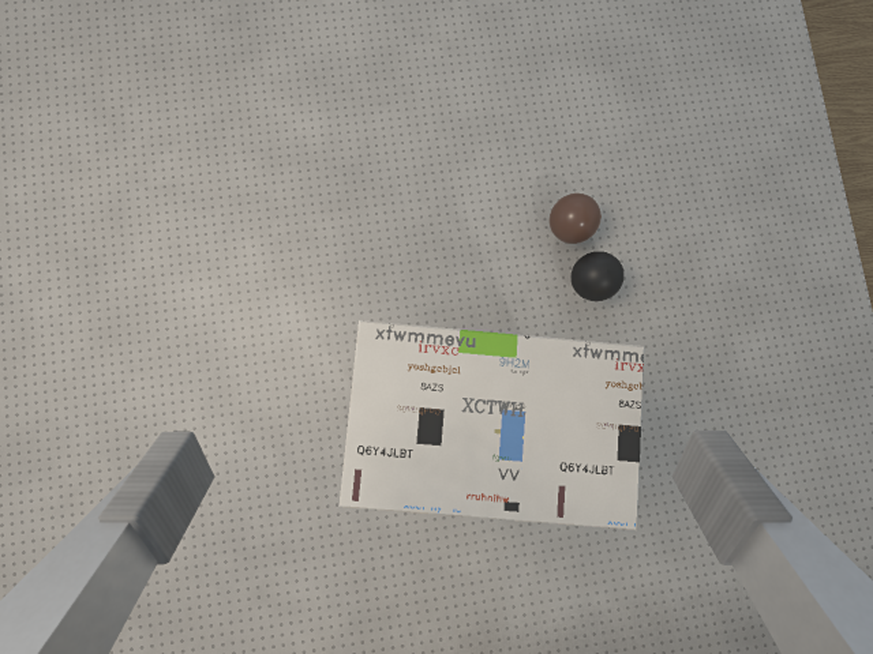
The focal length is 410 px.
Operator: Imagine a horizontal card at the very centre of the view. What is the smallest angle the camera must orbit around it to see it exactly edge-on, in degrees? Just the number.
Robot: 84
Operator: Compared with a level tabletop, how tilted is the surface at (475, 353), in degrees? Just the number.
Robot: 0
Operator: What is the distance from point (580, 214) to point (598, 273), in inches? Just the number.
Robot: 2.0
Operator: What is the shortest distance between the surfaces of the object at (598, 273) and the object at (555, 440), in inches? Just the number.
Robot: 2.5
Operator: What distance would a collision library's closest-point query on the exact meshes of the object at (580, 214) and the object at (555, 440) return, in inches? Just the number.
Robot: 4.0
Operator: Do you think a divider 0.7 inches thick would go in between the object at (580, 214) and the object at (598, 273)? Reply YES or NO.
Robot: NO.
